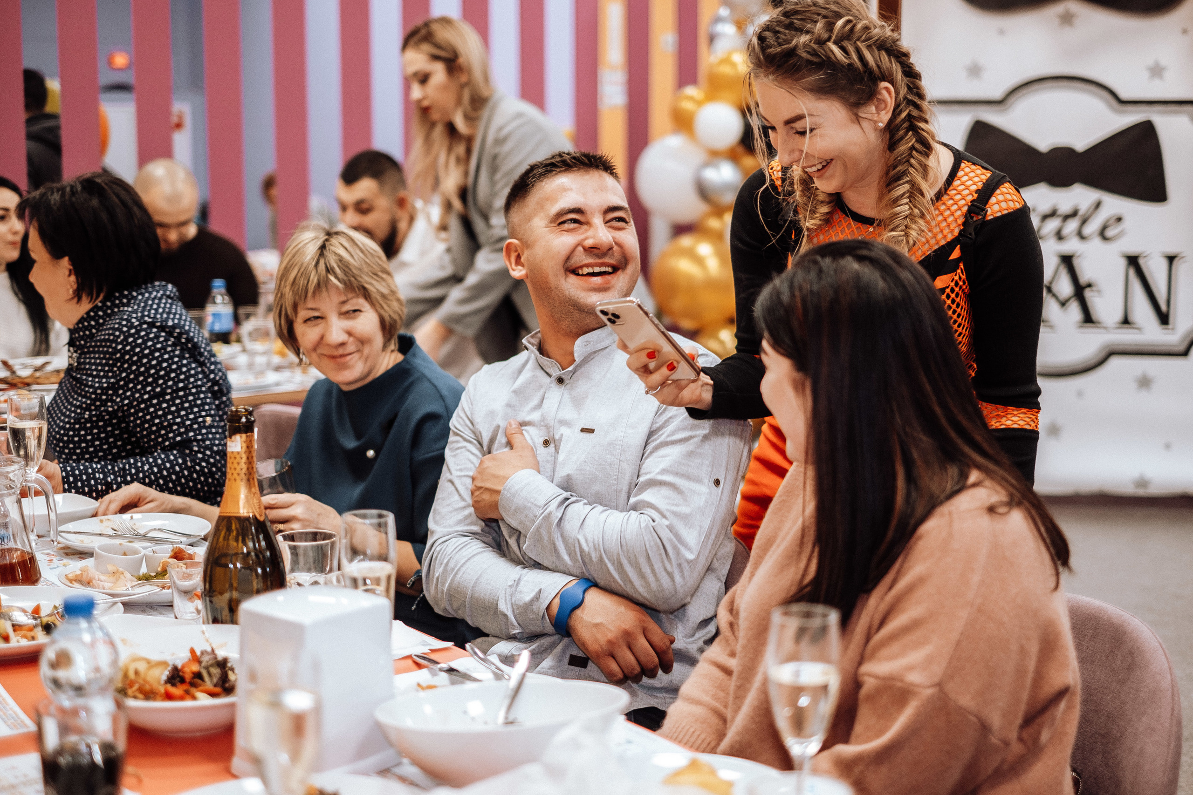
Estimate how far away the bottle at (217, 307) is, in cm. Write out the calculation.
Endpoints: (217, 278), (221, 342)
True span ~ 16.2 cm
Span in pixels = sqrt((221 - 217)**2 + (342 - 278)**2) = 64 px
Focal length ~ 1750 px
Distance = focal length * true span / span in pixels = 1750 * 16.2 / 64 = 443.0 cm
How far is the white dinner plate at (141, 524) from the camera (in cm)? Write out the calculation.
Endpoints: (60, 534), (210, 527)
True span ~ 22.3 cm
Span in pixels = sqrt((210 - 60)**2 + (534 - 527)**2) = 150 px
Distance = focal length * true span / span in pixels = 1750 * 22.3 / 150 = 260.2 cm
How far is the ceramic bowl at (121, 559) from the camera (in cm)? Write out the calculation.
Endpoints: (93, 555), (143, 559)
True span ~ 6.9 cm
Span in pixels = sqrt((143 - 93)**2 + (559 - 555)**2) = 50 px
Distance = focal length * true span / span in pixels = 1750 * 6.9 / 50 = 241.5 cm
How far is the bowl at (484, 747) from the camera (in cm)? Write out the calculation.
Endpoints: (384, 736), (628, 695)
True span ~ 23.4 cm
Span in pixels = sqrt((628 - 384)**2 + (736 - 695)**2) = 247 px
Distance = focal length * true span / span in pixels = 1750 * 23.4 / 247 = 165.8 cm
